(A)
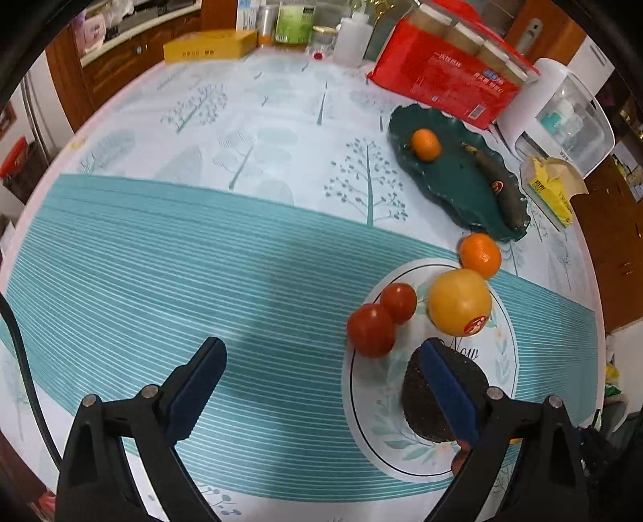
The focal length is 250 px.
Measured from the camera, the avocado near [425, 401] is 12.4 centimeters away.
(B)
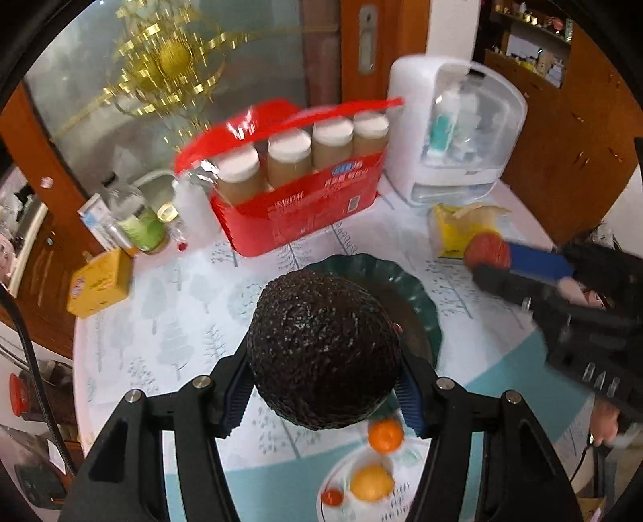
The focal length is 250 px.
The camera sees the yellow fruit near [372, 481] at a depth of 20.3 centimeters.
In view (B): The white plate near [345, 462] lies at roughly 25.3 centimeters from the camera.
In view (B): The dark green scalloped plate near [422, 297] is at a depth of 34.6 centimeters.
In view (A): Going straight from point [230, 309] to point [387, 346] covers 11.0 centimeters.
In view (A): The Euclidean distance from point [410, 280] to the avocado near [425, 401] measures 10.5 centimeters.
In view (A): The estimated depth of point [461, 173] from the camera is 27.4 centimeters.
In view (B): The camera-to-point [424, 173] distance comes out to 37.6 centimeters.
